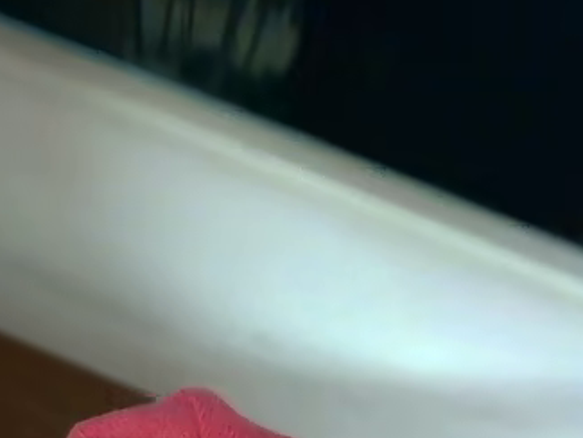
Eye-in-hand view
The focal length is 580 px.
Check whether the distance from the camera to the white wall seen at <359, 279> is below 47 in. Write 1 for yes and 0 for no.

1

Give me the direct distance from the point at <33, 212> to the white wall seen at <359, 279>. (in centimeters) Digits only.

34.8

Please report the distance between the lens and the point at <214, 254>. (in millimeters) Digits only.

586

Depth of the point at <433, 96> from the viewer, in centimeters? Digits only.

53.4

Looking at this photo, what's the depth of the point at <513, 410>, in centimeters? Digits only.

63.6

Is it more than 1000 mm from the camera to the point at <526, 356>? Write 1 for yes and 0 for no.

0

